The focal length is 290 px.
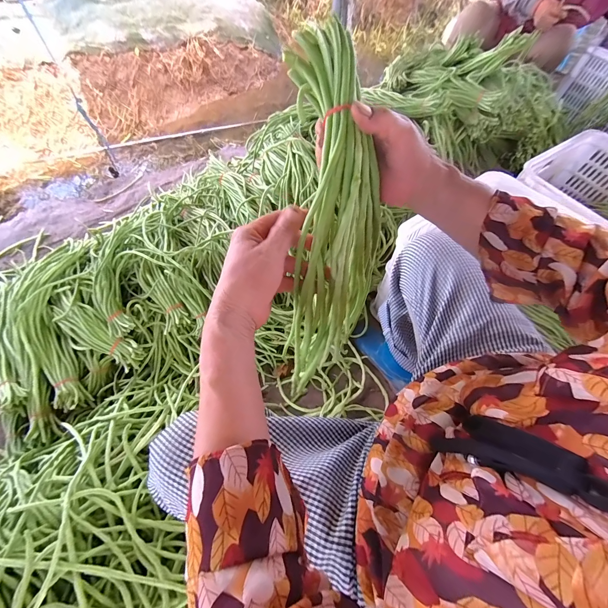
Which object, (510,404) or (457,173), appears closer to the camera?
(510,404)

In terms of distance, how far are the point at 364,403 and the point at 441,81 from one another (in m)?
0.96

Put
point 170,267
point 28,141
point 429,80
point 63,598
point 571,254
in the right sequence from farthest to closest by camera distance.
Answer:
1. point 28,141
2. point 429,80
3. point 170,267
4. point 63,598
5. point 571,254

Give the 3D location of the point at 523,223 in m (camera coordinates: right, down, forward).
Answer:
(0.214, -0.078, 0.283)

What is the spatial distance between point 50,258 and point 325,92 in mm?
872

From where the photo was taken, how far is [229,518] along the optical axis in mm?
183

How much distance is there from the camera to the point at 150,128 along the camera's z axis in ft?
7.41

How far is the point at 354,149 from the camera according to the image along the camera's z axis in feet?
0.80

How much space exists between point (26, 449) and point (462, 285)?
92.4 cm

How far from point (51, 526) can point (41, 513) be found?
0.098ft

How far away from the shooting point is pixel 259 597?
166 mm

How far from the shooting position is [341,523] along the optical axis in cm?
29.8

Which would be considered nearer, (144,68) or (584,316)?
(584,316)

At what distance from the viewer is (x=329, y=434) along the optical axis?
393mm

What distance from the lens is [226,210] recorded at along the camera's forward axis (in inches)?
32.72

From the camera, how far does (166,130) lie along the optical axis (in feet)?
7.62

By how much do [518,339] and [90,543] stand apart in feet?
2.50

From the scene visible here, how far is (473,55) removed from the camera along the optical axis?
2.853 feet

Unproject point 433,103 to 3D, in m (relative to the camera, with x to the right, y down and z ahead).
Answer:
(0.362, -0.563, 0.811)

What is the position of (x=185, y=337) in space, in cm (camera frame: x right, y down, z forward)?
(-29.3, 8.3, 73.5)

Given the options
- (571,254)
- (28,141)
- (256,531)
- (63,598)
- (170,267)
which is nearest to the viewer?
(256,531)

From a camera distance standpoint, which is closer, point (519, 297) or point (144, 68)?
point (519, 297)

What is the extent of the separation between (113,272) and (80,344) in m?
0.19
